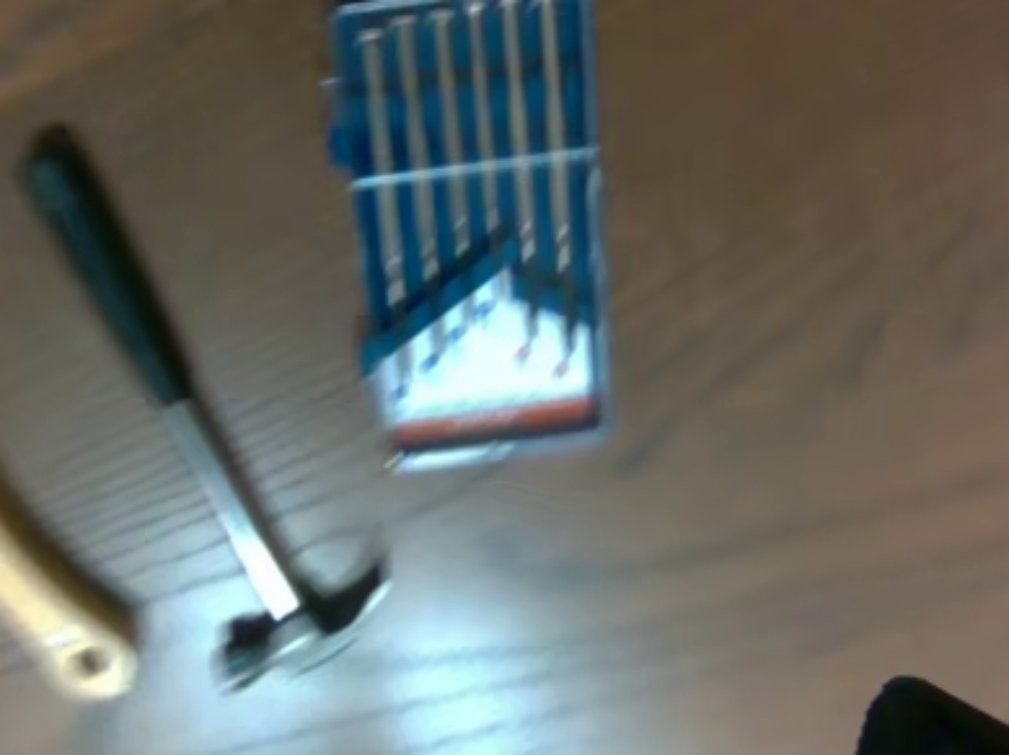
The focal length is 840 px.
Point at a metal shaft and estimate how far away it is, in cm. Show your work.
Position in the image: (234, 502)
Edges: (179, 404), (291, 611)
Apparent size = √((291 - 179)² + (611 - 404)²) = 235 px
Real size ≈ 8.1 cm
Distance = focal length · real size / apparent size = 840 · 8.1 / 235 = 29.0 cm
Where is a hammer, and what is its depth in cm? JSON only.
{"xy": [285, 634], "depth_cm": 29.5}
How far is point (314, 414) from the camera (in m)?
0.271
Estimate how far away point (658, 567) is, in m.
0.292
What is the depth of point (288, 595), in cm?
28.9
